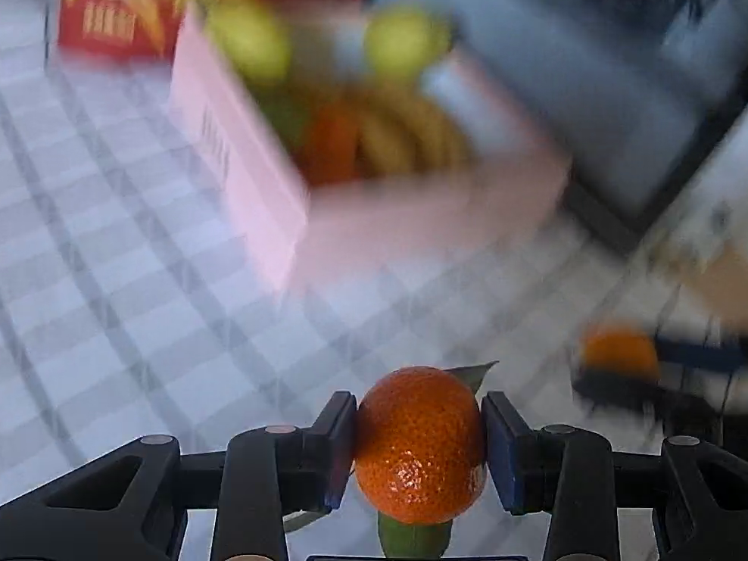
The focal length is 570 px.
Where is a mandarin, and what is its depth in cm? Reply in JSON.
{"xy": [419, 431], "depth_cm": 12.1}
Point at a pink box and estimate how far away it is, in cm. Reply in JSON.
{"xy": [305, 237], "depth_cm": 25.5}
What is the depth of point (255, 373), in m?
0.247
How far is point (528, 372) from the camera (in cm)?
31.2
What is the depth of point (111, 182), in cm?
28.3
